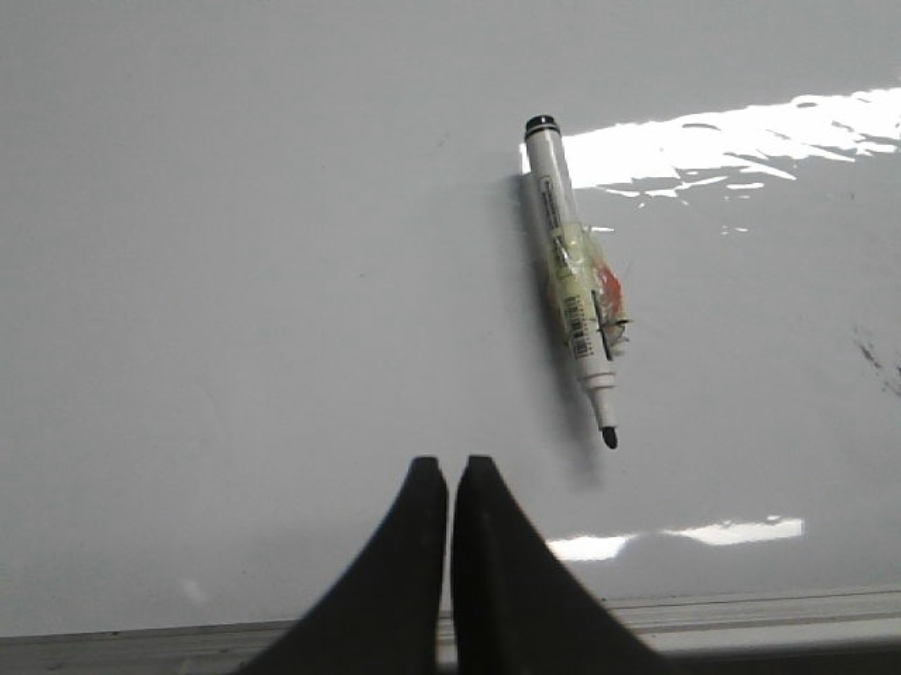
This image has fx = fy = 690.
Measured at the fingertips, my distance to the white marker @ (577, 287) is 156 mm.
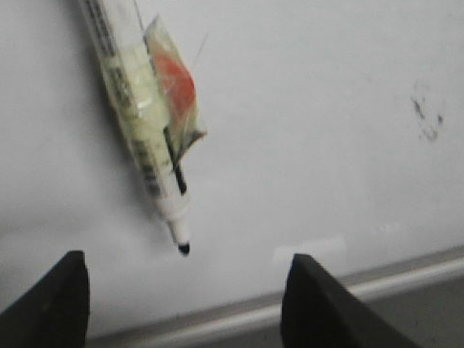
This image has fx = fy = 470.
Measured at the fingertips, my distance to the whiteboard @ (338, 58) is 108 mm.
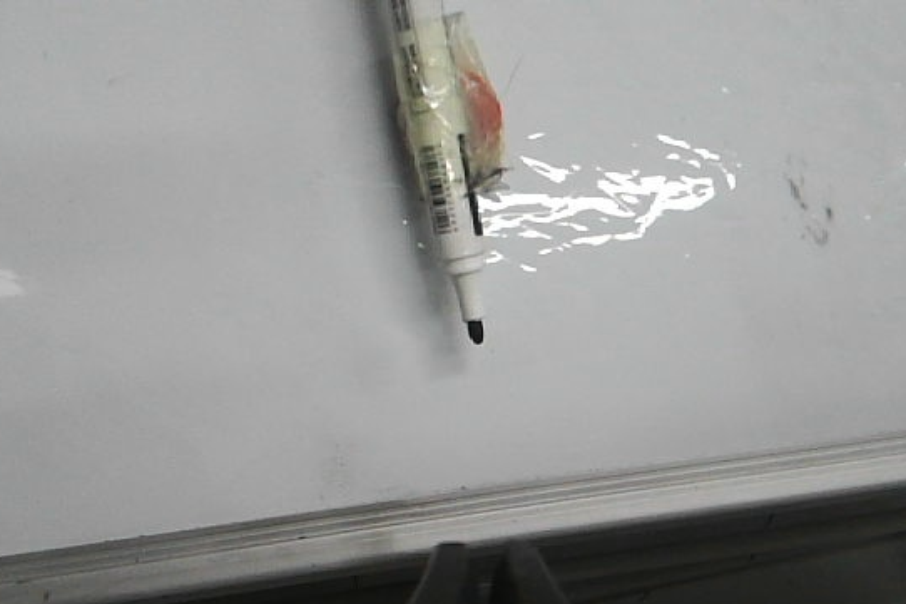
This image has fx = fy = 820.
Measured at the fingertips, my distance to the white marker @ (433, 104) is 142 mm.
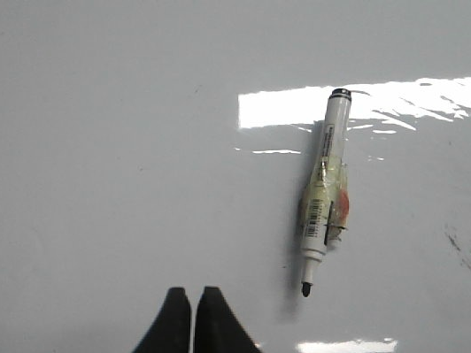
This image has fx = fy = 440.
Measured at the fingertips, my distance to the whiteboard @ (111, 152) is 198 mm.
